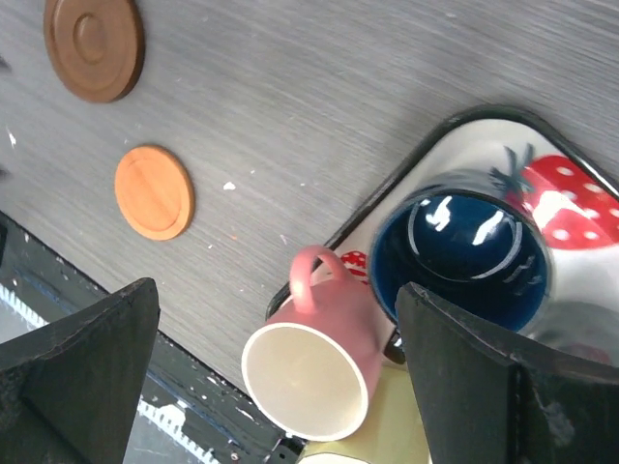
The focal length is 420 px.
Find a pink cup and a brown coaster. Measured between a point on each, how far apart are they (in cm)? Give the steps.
Pink cup: pixel (314, 353), depth ≈ 25.9 cm
Brown coaster: pixel (95, 36), depth ≈ 35.9 cm
Gap across the image ≈ 30.7 cm
Depth gap = 35.9 − 25.9 = 10.0 cm
Total distance = √(gap across the image² + depth gap²) = √(30.7² + 10.0²) = 32.3 cm
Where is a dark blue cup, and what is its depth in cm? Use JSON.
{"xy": [459, 242], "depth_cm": 28.4}
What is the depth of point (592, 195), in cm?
24.4
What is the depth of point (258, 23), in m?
0.305
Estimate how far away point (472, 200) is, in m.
0.272
